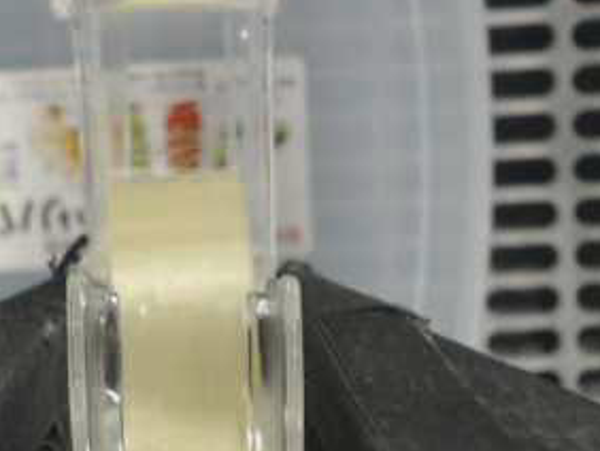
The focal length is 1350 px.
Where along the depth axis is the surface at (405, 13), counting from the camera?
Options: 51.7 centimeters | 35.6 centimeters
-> 35.6 centimeters
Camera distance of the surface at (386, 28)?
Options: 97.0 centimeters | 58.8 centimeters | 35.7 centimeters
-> 35.7 centimeters
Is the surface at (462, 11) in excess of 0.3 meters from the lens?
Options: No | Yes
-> Yes
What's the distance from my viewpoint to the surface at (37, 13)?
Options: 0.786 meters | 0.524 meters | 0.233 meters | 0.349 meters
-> 0.349 meters
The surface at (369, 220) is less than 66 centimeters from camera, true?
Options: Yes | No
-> Yes
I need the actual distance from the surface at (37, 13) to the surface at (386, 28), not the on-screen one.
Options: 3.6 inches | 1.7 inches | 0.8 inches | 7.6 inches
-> 3.6 inches
